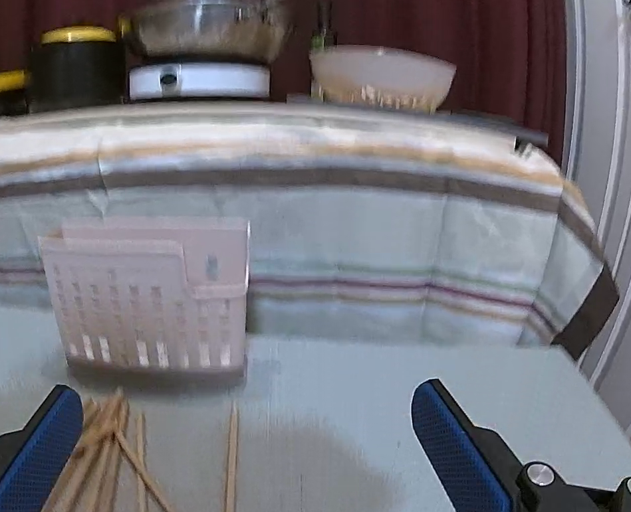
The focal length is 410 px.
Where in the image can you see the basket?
[149,299]

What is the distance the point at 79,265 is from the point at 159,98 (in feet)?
1.254

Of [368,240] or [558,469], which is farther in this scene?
[368,240]

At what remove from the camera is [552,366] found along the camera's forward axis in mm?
436

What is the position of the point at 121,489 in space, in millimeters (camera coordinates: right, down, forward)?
(-136, 173, 238)

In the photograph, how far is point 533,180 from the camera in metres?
0.485

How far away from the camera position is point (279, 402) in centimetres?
35.6

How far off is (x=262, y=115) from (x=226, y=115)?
0.051m

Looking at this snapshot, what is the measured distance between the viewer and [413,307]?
551mm

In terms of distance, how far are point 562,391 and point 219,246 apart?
1.354 feet

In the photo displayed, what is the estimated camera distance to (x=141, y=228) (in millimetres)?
359

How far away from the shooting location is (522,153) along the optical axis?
535 millimetres

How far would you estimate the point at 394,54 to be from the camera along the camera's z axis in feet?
1.656

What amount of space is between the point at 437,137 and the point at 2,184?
64.1 cm

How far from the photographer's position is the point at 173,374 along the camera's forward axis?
0.352 m

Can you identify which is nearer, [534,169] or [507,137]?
[534,169]

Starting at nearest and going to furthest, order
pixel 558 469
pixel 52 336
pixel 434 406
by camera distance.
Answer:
1. pixel 434 406
2. pixel 558 469
3. pixel 52 336

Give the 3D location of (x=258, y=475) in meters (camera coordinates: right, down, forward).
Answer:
(-0.038, 0.166, 0.275)
